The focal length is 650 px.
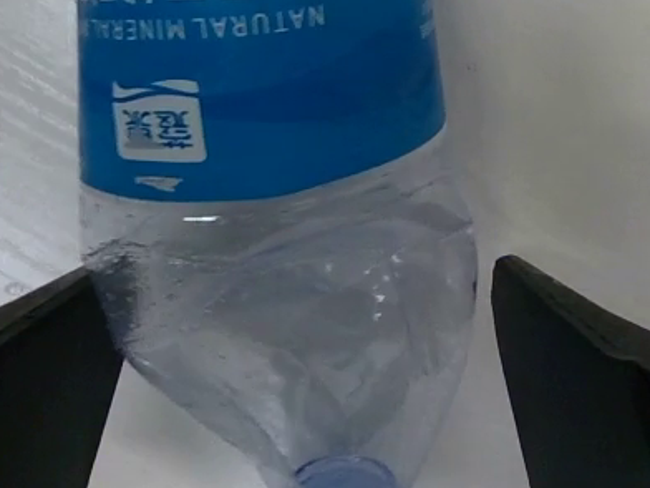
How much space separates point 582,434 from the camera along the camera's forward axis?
0.10 metres

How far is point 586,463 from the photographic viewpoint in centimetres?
9.5

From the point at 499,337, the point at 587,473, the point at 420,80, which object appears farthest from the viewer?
the point at 499,337

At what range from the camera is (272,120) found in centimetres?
9.8

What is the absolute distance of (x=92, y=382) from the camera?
0.13 meters

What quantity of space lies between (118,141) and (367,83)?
4.1cm

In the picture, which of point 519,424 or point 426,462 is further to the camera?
point 426,462

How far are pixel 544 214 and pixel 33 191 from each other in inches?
4.98

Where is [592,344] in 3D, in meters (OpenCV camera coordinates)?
(0.037, 0.014, 0.092)

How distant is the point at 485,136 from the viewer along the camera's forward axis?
0.515 ft

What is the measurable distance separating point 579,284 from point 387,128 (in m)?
0.09

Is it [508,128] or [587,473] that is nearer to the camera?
[587,473]

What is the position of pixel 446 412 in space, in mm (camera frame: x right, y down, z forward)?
(33, 45, 178)

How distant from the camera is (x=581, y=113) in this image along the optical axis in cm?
15.6

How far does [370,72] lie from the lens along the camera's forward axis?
10.7 centimetres

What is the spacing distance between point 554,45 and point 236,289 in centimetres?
9.5

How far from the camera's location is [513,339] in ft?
0.43

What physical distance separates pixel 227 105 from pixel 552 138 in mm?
95

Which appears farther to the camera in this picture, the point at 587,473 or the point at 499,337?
the point at 499,337

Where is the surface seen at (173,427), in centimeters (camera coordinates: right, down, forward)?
(-4.1, 4.9, 18.0)

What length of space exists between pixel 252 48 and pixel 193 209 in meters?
0.03

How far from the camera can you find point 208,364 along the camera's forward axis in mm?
126

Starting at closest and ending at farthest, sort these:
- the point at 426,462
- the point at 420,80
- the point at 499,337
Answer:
the point at 420,80
the point at 499,337
the point at 426,462
